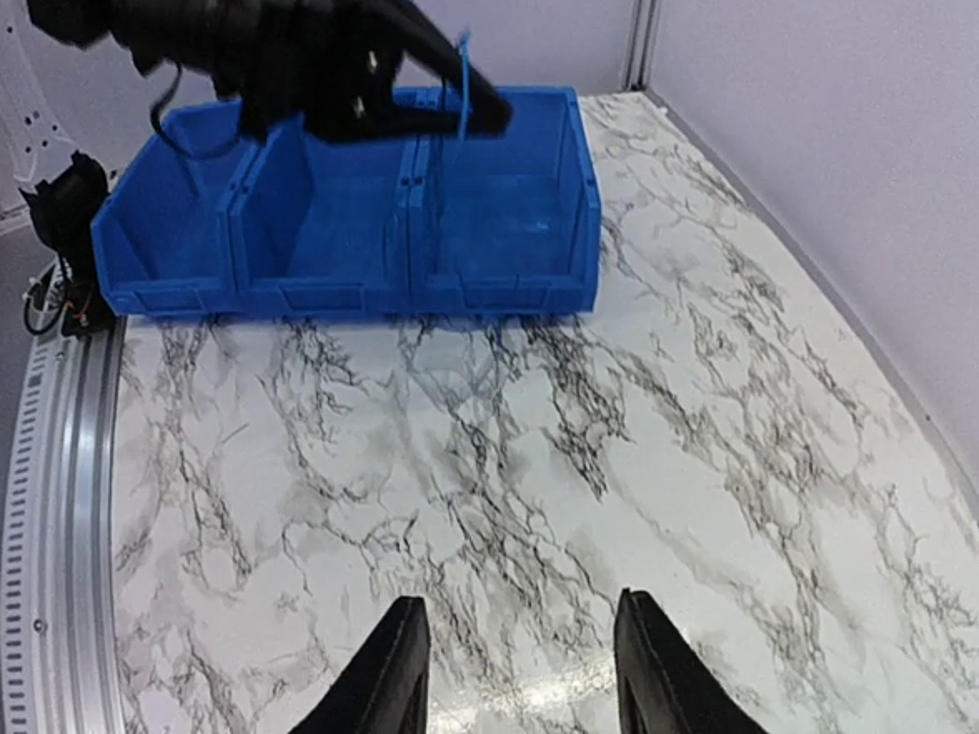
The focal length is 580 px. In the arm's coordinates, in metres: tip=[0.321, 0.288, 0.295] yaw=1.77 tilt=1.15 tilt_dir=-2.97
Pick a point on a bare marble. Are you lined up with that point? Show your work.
Bare marble: at (696, 443)
Spot straight below the gripper: (499, 699)
Offset right in the picture ~ 0.155 m
Offset up in the picture ~ 0.188 m
Picture right, in the arm's axes = (cos(yaw), sin(yaw)) = (cos(1.77), sin(1.77)) = (-0.198, 0.980)
Picture up, in the arm's axes = (-sin(yaw), cos(yaw)) = (-0.980, -0.198)
Move = offset right * picture right + offset up * picture up = 0.155 * (-0.198, 0.980) + 0.188 * (-0.980, -0.198) = (-0.215, 0.115) m
Target = tip + move = (0.321, 0.288) + (-0.215, 0.115) = (0.106, 0.403) m
Distance to move = sqrt((-0.215)**2 + 0.115**2) = 0.244 m
Lined up (within 0.02 m)? 0.244 >= 0.02, so no
